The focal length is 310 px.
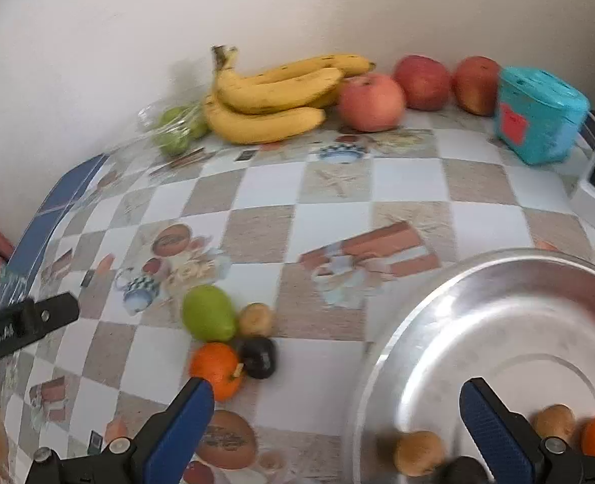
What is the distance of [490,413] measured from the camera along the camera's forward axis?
72mm

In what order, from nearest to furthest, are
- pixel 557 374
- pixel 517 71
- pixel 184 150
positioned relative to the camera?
1. pixel 557 374
2. pixel 517 71
3. pixel 184 150

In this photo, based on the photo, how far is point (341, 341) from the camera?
190mm

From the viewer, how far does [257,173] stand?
324 millimetres

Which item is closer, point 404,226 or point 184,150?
point 404,226

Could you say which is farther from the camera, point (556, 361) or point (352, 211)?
point (352, 211)

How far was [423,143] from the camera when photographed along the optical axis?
0.29 metres

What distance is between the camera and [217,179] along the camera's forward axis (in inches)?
13.36

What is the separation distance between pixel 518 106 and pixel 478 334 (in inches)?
8.80

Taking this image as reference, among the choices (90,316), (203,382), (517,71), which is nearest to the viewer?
(203,382)

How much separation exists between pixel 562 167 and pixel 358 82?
0.787 feet

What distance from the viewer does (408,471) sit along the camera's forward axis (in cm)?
11.6

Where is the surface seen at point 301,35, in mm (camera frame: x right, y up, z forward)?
(-5, 300, 375)

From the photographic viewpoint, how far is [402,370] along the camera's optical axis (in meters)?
0.15

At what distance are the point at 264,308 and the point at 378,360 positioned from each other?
3.35 inches

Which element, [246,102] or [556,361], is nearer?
[556,361]

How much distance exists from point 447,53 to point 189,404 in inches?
18.71

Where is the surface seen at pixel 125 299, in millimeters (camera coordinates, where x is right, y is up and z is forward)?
(-174, -50, 273)

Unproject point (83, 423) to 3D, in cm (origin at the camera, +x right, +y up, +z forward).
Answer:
(-20.6, -15.1, 19.8)

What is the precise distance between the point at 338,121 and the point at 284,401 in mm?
316

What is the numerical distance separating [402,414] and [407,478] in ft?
0.13

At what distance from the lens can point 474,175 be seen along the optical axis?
24.9 centimetres

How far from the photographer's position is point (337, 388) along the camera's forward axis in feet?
0.56
